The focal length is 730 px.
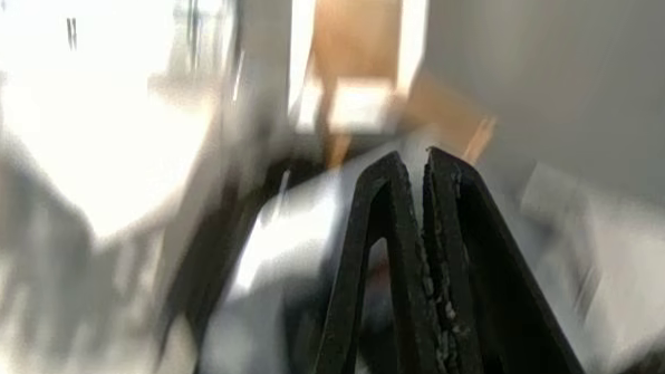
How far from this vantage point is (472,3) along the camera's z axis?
0.433 metres

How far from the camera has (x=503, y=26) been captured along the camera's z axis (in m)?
0.410

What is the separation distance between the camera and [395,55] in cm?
45.9

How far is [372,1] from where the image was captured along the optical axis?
458 millimetres

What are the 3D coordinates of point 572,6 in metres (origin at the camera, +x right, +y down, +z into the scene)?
(0.118, -0.088, 0.352)

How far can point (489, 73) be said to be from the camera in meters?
0.427

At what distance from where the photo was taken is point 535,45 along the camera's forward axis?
0.385m

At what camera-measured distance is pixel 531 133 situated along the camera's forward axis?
1.302ft

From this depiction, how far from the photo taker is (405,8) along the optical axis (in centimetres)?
44.9

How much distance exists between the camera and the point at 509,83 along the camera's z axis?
41.1 cm
